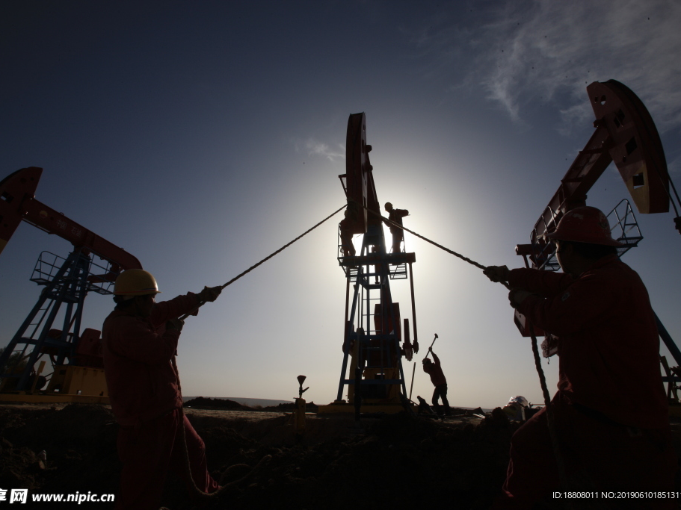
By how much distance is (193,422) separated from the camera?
30.4 feet

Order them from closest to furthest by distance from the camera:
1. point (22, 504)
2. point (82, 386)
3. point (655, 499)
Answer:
point (655, 499) → point (22, 504) → point (82, 386)

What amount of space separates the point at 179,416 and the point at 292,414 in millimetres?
7161

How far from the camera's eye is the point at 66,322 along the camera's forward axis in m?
13.4

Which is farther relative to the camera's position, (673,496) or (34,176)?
(34,176)

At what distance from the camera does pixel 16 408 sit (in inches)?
372

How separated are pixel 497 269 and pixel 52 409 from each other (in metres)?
11.3

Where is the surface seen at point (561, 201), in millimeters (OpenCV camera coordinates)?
(5641, -1356, 9076)

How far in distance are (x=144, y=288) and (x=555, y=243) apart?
3115 mm

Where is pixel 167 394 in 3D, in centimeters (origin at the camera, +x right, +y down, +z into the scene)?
(-127, 103, 261)

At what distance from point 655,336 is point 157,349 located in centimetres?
304

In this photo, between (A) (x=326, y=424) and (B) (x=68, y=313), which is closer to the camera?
(A) (x=326, y=424)

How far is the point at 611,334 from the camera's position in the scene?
183 cm

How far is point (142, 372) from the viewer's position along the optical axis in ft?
8.41

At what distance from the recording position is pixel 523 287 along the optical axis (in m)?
2.54

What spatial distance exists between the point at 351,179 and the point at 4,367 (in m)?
13.8

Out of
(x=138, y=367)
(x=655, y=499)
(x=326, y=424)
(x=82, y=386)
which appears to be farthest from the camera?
(x=82, y=386)

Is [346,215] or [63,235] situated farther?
[63,235]

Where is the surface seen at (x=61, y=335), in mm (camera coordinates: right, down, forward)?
(-10356, 3001, 13163)

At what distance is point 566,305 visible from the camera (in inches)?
74.9

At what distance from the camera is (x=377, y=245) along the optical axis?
13.1 meters

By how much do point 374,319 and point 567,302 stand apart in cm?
1144

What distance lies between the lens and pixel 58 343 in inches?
510
